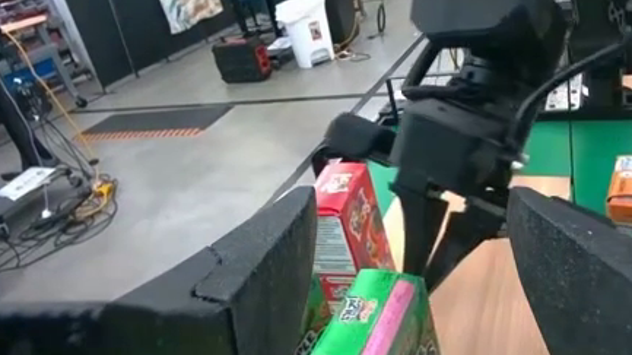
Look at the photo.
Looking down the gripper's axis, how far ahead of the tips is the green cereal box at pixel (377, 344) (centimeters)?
Still 8.9 centimeters.
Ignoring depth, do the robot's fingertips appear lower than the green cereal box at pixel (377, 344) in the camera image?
No.
